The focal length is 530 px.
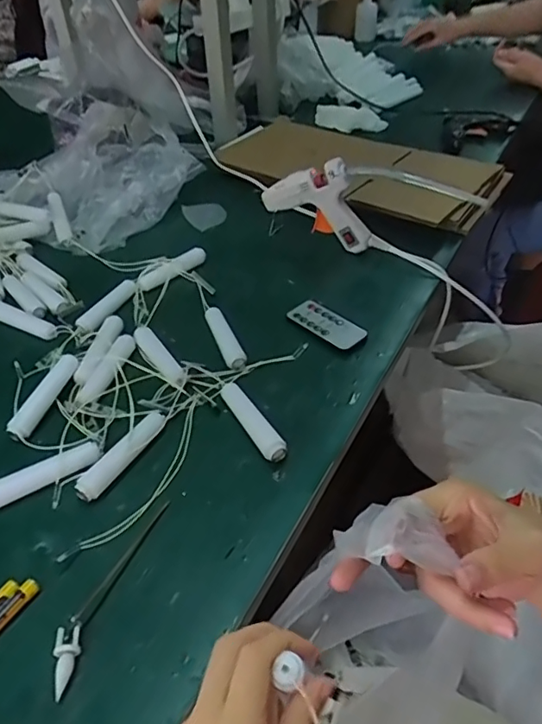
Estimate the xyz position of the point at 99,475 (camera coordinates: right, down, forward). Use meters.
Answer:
(-0.131, 0.087, 0.409)

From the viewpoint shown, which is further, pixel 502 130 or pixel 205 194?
pixel 502 130

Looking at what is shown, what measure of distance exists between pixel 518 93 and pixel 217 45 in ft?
3.12

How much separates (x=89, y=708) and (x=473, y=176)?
2.770 feet

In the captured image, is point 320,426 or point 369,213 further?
point 369,213

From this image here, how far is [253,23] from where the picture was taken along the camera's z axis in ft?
3.42

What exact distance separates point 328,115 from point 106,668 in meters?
1.02

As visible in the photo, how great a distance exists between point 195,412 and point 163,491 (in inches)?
3.27

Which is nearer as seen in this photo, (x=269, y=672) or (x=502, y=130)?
(x=269, y=672)

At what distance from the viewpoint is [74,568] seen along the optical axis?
0.37 metres

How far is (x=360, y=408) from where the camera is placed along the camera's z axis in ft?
1.59

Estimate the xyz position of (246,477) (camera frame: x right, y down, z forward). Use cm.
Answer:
(-1.9, 9.0, 41.7)

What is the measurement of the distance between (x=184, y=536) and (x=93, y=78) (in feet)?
2.57

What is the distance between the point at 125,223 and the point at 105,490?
475mm

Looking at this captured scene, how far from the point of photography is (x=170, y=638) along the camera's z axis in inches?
13.10

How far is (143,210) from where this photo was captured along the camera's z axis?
0.76 metres

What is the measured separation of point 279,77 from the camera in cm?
110.0

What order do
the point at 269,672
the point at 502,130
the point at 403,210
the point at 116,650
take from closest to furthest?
the point at 269,672, the point at 116,650, the point at 403,210, the point at 502,130

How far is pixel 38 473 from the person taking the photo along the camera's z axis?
415 millimetres

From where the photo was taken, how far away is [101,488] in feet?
1.34

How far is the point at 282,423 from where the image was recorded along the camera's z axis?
45.3 cm

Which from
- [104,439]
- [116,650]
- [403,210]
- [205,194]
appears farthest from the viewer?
[205,194]

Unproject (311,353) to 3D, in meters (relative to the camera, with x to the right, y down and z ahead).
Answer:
(0.040, -0.008, 0.516)
